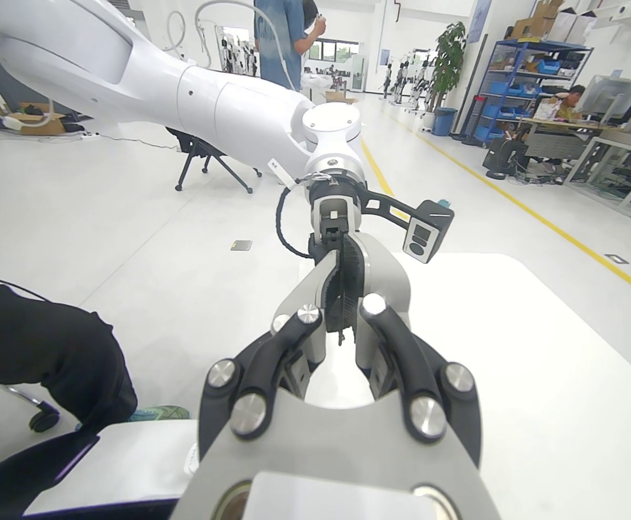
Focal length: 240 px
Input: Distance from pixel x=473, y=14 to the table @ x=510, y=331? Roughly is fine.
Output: 5.9 m.
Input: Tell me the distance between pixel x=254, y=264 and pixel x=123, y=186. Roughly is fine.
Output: 1.8 m.
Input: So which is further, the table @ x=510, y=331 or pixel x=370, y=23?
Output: Pixel x=370, y=23.
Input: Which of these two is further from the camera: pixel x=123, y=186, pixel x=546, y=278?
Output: Pixel x=123, y=186.
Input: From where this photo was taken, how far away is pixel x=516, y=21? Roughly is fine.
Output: 3.2 m.
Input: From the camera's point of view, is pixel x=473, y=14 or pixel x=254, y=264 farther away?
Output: Pixel x=473, y=14.
